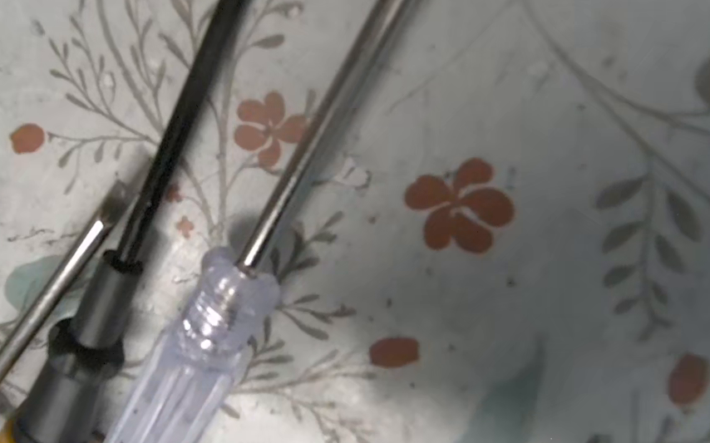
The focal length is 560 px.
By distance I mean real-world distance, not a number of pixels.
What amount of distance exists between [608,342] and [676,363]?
0.036 ft

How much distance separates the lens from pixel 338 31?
9.5 centimetres

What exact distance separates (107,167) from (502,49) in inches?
2.93

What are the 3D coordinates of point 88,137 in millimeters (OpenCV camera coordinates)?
(-53, -16, 103)

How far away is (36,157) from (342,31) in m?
0.066

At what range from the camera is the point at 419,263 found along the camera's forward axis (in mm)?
106

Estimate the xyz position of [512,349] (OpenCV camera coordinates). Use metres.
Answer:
(0.027, 0.022, 0.110)

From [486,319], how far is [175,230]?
0.201 feet

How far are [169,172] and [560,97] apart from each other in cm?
6.7

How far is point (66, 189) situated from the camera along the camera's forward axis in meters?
0.107

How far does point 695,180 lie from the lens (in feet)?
0.327

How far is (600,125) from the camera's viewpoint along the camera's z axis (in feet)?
0.321

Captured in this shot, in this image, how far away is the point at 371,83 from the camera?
0.098 metres

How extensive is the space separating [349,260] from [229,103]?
3.5 centimetres

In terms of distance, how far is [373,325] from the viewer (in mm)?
111

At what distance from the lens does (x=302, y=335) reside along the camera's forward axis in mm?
112

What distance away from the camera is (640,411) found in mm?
112

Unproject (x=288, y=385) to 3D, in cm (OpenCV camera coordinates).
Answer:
(-1.5, 3.2, 11.6)
